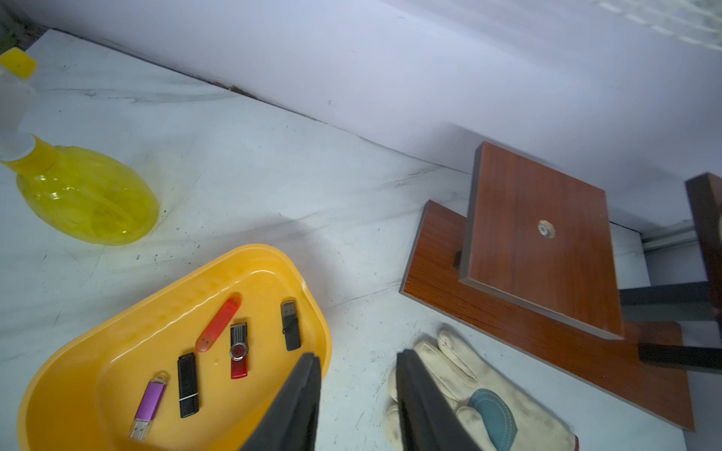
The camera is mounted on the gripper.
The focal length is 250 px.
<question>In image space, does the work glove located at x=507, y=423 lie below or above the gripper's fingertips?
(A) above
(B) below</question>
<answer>B</answer>
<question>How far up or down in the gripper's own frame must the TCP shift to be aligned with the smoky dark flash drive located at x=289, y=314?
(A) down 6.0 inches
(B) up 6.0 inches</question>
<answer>A</answer>
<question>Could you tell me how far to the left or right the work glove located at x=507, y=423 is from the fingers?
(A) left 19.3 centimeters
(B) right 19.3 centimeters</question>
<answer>B</answer>
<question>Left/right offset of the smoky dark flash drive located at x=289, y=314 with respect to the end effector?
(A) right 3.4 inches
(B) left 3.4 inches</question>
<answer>B</answer>
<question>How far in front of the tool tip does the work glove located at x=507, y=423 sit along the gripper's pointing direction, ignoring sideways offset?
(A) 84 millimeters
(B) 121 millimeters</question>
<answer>B</answer>
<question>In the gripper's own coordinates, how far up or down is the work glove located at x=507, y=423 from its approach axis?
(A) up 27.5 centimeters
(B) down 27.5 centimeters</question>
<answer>B</answer>
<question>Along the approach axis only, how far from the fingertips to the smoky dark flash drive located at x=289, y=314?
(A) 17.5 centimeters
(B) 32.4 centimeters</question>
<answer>A</answer>
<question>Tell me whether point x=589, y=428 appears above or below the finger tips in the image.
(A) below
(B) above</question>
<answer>A</answer>
